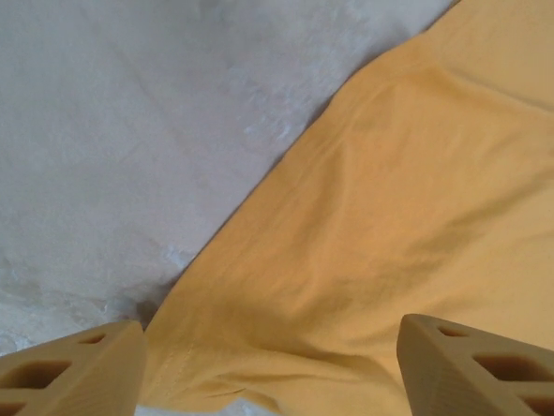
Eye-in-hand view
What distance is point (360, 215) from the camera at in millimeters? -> Around 242 mm
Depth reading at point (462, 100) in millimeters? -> Around 292 mm
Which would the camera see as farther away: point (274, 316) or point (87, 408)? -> Point (274, 316)
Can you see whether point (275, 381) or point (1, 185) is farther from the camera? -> Point (275, 381)
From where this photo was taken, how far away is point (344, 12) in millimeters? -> Around 228 mm
